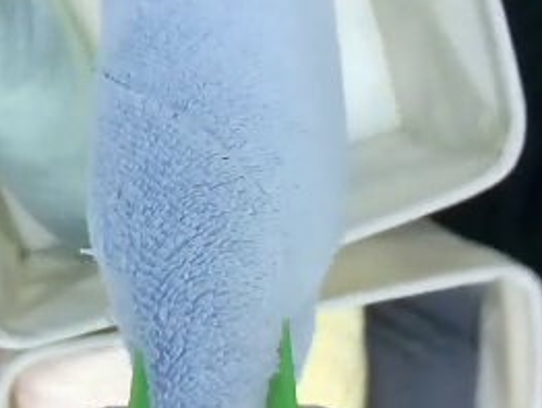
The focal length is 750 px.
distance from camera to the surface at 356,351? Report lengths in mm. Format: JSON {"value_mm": 435}
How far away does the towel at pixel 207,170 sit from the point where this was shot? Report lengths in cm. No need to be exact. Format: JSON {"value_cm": 14}
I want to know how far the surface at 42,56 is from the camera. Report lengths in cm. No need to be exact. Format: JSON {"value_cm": 30}
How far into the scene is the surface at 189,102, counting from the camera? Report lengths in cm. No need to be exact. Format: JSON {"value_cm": 15}
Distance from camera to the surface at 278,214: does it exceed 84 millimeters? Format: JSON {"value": true}
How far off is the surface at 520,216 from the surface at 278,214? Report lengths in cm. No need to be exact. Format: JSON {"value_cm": 47}
